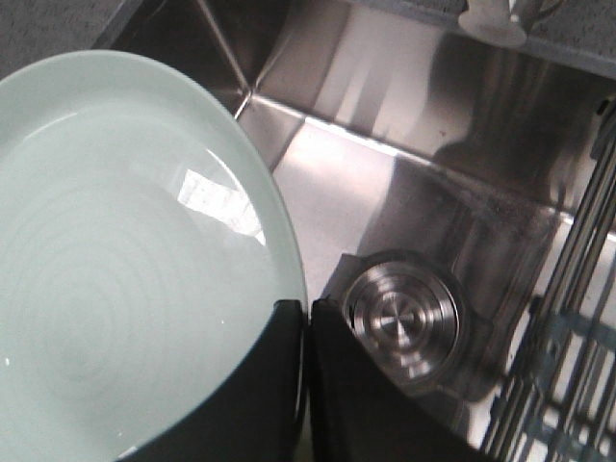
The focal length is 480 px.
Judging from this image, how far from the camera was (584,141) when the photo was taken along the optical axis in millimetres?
374

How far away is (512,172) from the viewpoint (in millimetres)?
464

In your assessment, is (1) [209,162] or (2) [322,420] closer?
(2) [322,420]

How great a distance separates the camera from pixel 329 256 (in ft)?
1.713

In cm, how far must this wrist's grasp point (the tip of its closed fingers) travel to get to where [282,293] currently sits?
3.3

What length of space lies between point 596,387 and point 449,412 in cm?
17.0

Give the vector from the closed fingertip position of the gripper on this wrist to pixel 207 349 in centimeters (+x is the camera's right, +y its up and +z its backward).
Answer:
(-3.2, -1.3, -3.6)

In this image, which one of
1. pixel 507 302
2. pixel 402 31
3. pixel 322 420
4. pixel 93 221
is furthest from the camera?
pixel 507 302

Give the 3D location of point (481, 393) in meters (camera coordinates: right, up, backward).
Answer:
(0.164, -0.165, -0.449)

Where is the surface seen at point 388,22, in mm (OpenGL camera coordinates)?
(65, 155, -380)

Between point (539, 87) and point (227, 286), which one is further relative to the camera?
point (539, 87)

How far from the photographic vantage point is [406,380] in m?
0.466

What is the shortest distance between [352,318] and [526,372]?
8.67 inches

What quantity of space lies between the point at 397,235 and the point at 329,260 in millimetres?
78

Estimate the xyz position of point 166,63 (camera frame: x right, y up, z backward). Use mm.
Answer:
(-139, 153, -477)

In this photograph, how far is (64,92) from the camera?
178 mm

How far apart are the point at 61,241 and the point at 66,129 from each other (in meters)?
0.043

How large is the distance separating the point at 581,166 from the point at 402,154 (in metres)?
0.185

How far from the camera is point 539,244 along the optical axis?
47.7cm

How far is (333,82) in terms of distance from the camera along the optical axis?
0.492 metres

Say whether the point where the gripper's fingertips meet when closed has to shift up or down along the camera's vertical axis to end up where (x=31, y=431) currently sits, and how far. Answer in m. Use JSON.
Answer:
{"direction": "down", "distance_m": 0.043}

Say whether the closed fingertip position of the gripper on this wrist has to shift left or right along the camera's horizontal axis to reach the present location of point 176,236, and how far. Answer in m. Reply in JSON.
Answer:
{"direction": "left", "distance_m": 0.045}

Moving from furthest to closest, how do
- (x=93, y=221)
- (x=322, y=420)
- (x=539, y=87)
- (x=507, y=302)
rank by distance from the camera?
(x=507, y=302) > (x=539, y=87) > (x=93, y=221) > (x=322, y=420)

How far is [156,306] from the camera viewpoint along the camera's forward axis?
164 mm

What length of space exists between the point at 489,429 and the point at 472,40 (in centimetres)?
26.5

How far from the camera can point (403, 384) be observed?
467 mm
